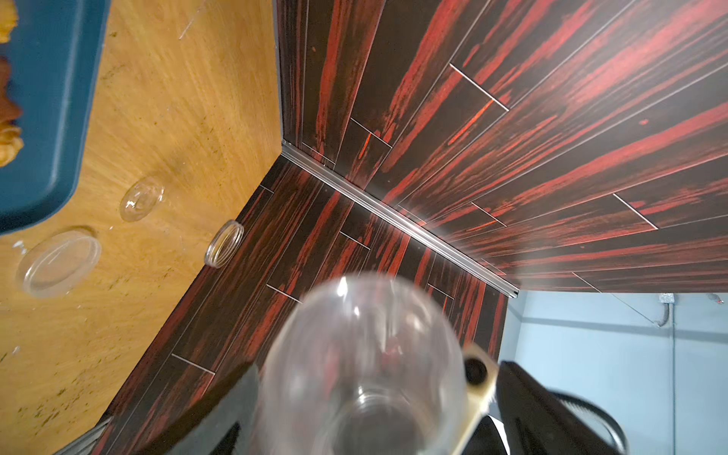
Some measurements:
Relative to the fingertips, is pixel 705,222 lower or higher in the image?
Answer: higher
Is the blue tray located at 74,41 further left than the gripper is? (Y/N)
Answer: Y
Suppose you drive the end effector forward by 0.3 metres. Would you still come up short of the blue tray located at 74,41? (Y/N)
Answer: N
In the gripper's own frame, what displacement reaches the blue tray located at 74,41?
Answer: left by 0.212 metres, up by 0.118 metres, forward by 0.156 metres
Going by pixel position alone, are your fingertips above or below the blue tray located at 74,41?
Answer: below
